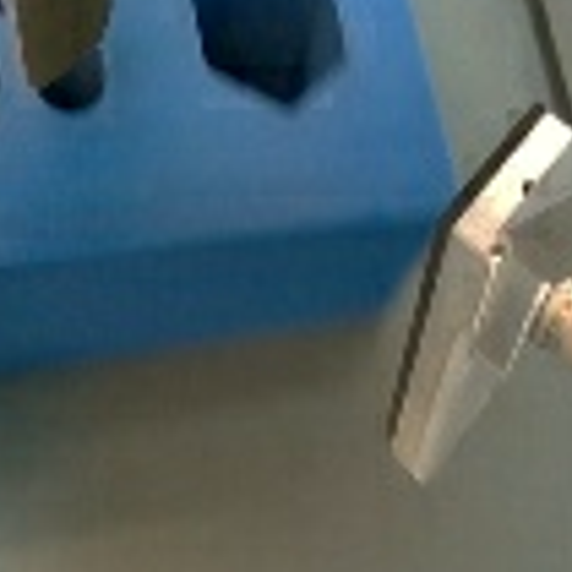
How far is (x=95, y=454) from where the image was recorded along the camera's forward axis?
0.225 metres

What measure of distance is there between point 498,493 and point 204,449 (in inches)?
3.51

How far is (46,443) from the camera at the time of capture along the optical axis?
222mm

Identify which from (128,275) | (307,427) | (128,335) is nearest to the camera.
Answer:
(128,275)

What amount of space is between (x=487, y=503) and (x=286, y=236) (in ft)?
0.308

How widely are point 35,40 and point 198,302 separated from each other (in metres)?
0.081

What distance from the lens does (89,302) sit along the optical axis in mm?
207

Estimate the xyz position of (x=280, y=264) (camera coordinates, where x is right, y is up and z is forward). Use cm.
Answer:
(-0.2, 0.4, 22.1)

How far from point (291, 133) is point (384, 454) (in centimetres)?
7.9

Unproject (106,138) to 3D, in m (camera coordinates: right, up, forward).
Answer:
(-0.043, 0.026, 0.201)

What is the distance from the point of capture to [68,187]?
19.3 cm

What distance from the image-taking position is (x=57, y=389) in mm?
228

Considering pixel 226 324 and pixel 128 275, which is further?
pixel 226 324

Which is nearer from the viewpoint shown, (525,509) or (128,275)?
(128,275)

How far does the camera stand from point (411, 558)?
24.3 centimetres

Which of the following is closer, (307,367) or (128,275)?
(128,275)

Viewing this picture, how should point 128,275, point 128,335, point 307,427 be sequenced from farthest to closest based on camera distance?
point 307,427 > point 128,335 > point 128,275

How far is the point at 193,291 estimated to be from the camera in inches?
8.61

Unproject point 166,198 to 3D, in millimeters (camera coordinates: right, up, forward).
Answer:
(-28, 15, 200)

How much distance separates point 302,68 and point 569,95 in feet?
0.352

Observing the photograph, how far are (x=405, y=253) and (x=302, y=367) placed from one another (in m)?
0.040

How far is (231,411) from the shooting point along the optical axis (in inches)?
9.49

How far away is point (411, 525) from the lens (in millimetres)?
246
